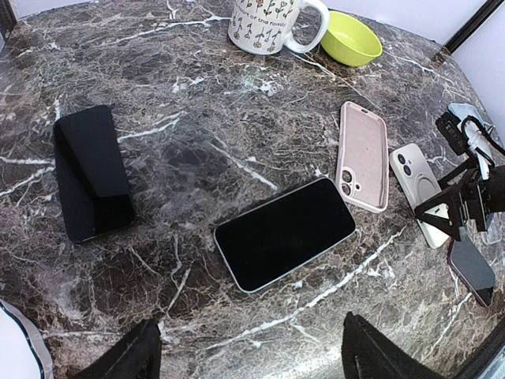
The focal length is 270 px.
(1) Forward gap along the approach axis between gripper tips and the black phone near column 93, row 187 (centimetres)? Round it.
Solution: roughly 15 centimetres
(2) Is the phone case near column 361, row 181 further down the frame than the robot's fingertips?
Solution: no
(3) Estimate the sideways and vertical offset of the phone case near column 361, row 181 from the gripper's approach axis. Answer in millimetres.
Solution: right: 138 millimetres, down: 29 millimetres
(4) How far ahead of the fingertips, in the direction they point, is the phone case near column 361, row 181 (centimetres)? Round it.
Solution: roughly 23 centimetres
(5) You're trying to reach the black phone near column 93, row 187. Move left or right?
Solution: left
